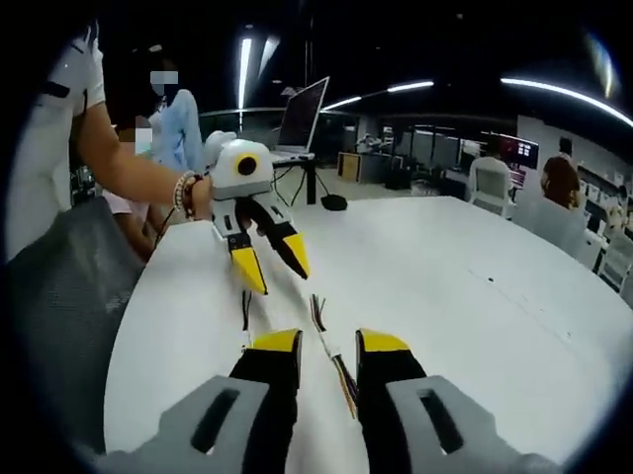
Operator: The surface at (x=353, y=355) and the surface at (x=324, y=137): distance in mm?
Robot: 6058
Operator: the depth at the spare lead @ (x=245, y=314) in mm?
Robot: 231
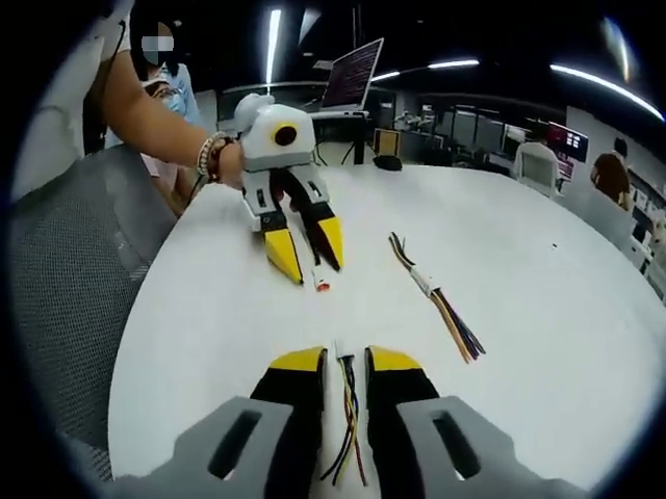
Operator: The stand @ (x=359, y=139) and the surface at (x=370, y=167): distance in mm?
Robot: 213
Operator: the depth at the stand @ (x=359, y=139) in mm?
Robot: 704
